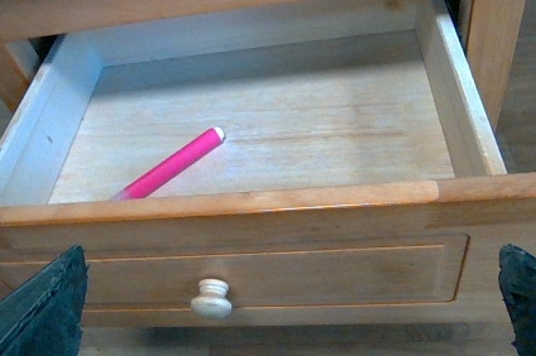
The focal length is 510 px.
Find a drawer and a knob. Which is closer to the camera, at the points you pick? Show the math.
Drawer: pixel (358, 200), depth ≈ 24.5 cm
Knob: pixel (209, 304), depth ≈ 29.5 cm
Comparison: 24.5 < 29.5
Closer: drawer
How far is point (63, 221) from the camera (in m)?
0.273
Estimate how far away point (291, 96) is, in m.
0.468
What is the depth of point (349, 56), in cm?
48.7
